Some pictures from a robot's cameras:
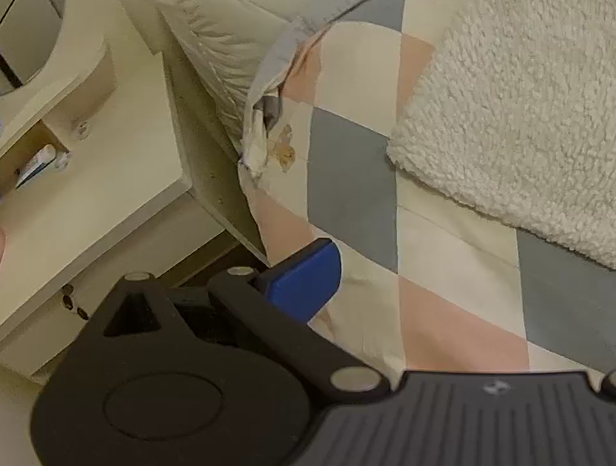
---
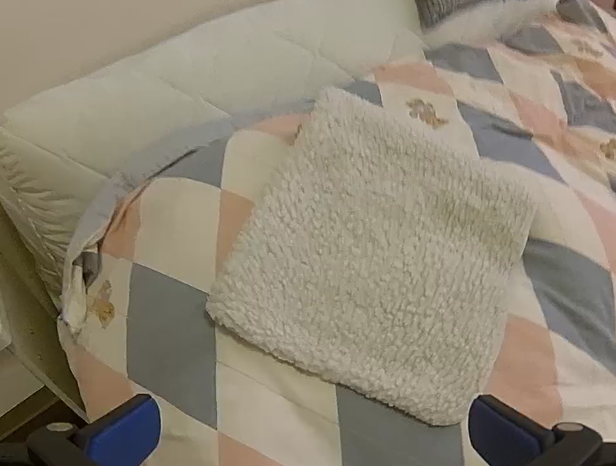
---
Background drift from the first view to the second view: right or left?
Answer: Left.
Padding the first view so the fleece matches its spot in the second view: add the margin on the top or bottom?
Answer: Top.
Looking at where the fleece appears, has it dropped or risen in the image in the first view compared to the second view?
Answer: Risen.
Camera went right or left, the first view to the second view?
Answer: Right.
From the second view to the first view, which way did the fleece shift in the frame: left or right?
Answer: Right.
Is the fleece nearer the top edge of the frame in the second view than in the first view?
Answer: No.
